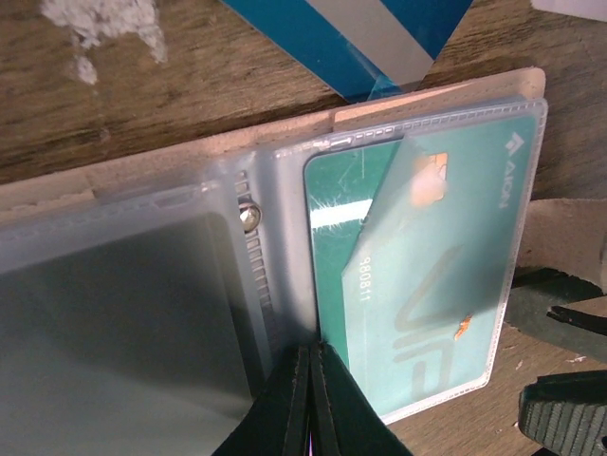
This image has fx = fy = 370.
Input: Is pixel [522, 323] further away from the camera than pixel [281, 384]?
[1] No [2] Yes
Output: 2
Input: Is pixel [520, 150] or pixel [126, 29] the nearer one?
[1] pixel [126, 29] [2] pixel [520, 150]
Output: 1
Input: Let me know whether pixel [440, 273] is farther from the camera than 9 in.
[1] Yes [2] No
Output: 2
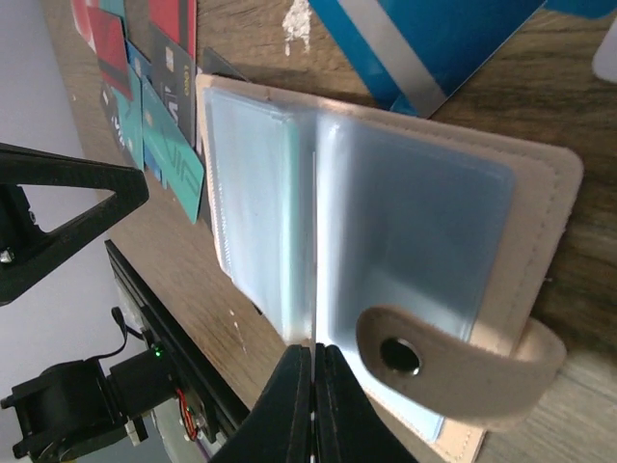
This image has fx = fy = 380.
Input: Is pixel [396, 91] further away from the camera than pixel [277, 128]?
[1] Yes [2] No
Output: 2
Input: Is pixel [136, 245] or pixel [332, 267] the nearer one?
[1] pixel [136, 245] [2] pixel [332, 267]
Output: 2
Input: Let me know whether pixel [414, 102] is farther from the camera than 8.9 in.
[1] No [2] Yes
Output: 1
